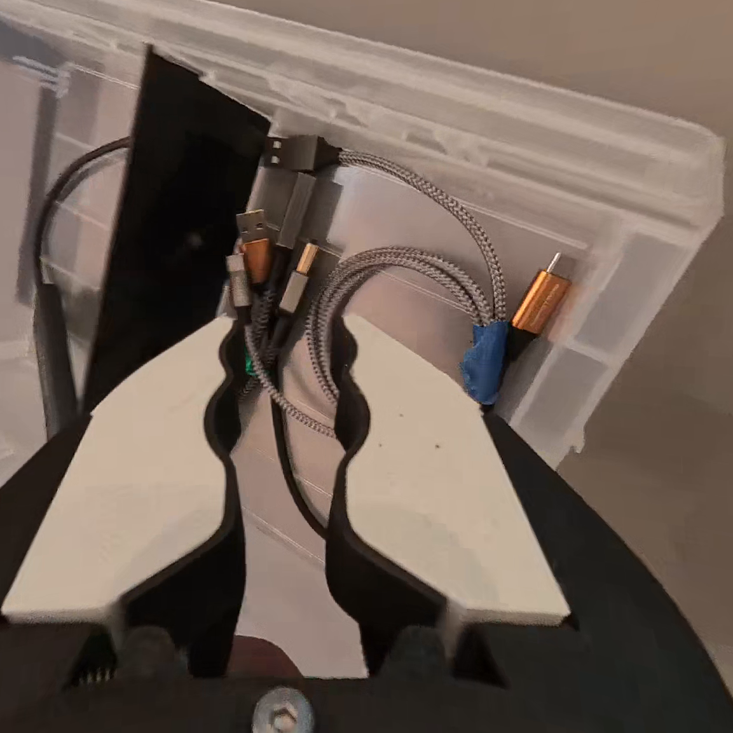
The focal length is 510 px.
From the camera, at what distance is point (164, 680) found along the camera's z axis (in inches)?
1.96

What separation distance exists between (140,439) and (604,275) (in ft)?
0.39

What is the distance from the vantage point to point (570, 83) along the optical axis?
177 millimetres

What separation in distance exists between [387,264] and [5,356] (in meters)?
0.24

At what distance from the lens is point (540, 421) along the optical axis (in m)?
0.15

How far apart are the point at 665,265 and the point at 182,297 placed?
0.16 metres

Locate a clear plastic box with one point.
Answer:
(138, 33)

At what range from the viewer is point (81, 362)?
10.90 inches

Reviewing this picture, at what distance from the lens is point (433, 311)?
206 millimetres

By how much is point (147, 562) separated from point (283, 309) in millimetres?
154

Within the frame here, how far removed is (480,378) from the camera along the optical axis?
186 mm

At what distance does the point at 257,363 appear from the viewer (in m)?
0.22

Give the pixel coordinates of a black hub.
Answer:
(171,212)

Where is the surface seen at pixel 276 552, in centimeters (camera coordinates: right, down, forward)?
(-4.8, 9.4, 25.5)

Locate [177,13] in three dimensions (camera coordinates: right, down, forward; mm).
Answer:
(-42, -77, 107)

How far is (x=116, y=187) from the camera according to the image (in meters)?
0.24
